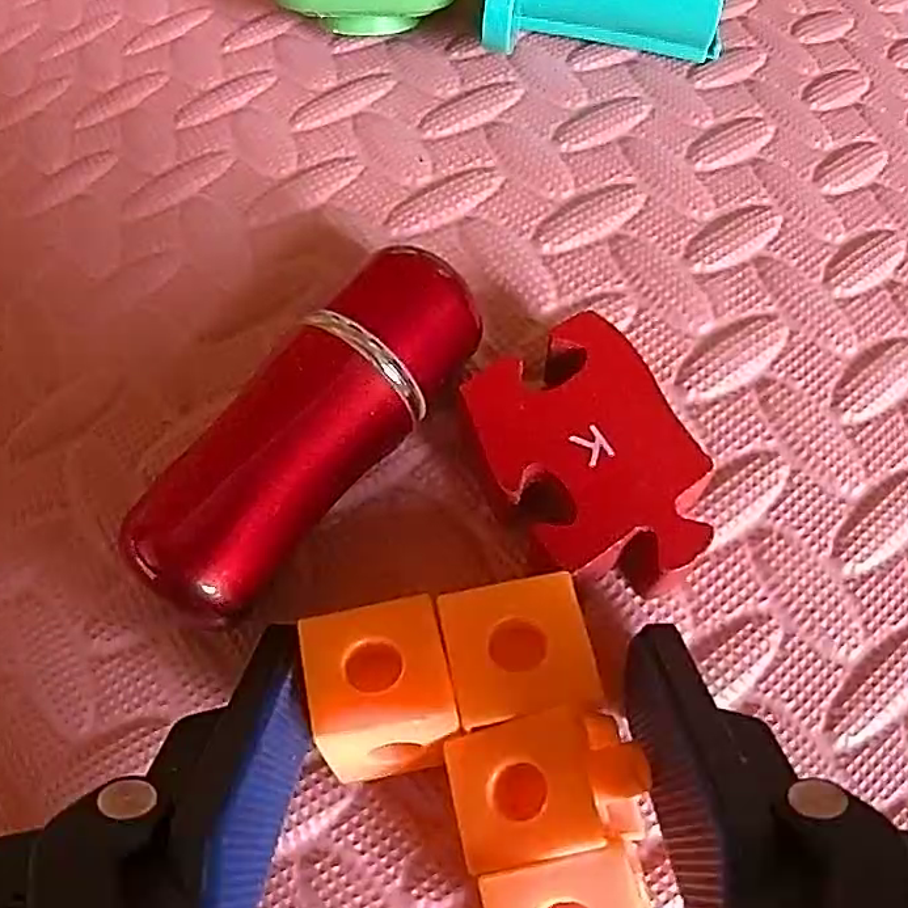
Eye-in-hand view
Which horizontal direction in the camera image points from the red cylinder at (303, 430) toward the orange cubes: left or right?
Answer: Right.
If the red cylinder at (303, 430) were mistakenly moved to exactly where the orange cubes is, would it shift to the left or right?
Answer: Right.
